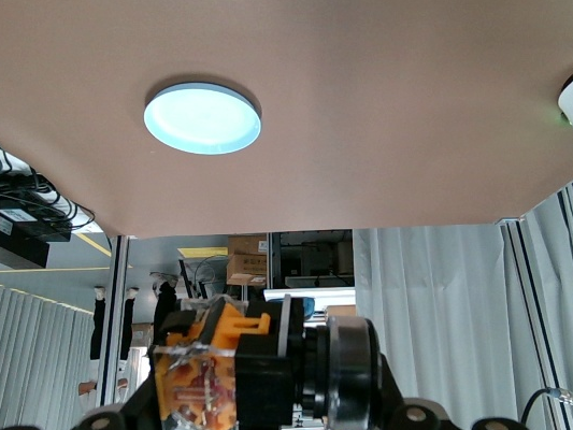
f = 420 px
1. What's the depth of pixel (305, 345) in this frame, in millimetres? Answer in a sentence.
From where the picture was taken, pixel (305, 345) is about 126 mm away.
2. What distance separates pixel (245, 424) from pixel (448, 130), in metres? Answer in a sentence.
A string stretched from pixel (245, 424) to pixel (448, 130) would measure 0.742 m.
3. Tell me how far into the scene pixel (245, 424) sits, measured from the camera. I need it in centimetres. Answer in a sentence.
From where the picture was taken, pixel (245, 424) is about 12.2 cm away.
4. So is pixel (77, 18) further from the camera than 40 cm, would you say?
yep
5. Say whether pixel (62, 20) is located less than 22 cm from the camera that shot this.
nope
